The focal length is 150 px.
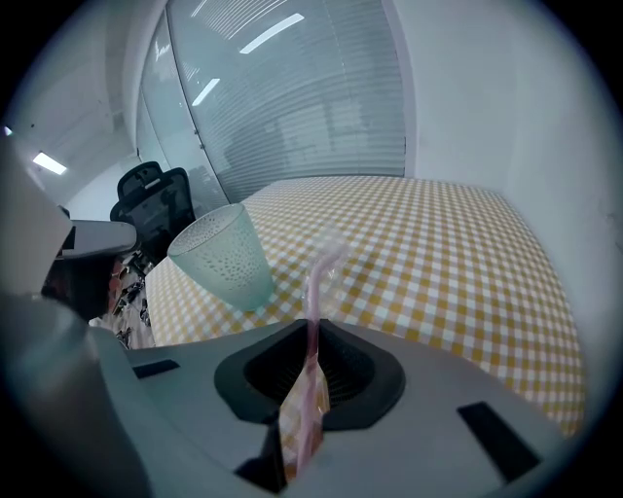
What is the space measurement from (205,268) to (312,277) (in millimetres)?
80

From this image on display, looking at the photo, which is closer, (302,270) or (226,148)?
(302,270)

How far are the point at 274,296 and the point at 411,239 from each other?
191 millimetres

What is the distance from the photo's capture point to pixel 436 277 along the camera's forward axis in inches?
5.11

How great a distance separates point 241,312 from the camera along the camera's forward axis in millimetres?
150

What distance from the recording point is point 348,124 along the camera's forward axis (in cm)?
36.0

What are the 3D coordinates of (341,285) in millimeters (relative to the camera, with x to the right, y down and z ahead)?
(30, 41, 154)

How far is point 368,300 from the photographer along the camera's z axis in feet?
0.438

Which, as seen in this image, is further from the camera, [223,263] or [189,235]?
[189,235]

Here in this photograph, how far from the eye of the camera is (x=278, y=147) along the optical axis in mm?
520

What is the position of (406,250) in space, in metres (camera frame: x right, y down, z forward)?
(0.117, 0.004, 0.168)

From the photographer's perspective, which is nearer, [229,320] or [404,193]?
[229,320]

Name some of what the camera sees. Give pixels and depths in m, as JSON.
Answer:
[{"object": "cup", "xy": [223, 258], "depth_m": 0.094}, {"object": "thin pink straw", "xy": [315, 282], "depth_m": 0.114}]

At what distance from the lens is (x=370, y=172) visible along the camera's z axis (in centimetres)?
42.7

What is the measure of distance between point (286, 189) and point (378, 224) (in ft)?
1.154

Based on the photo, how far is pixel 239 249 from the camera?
0.339 feet

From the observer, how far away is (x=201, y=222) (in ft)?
0.427

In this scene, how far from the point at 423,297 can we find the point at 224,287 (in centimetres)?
18.1
